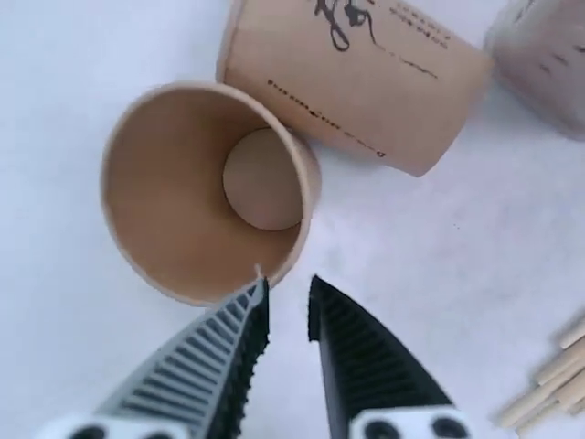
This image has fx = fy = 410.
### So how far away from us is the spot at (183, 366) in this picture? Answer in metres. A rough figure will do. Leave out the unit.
0.10

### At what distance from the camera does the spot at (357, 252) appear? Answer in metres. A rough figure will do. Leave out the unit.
0.21

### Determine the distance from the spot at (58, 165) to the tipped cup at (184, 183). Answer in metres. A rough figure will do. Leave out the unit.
0.09

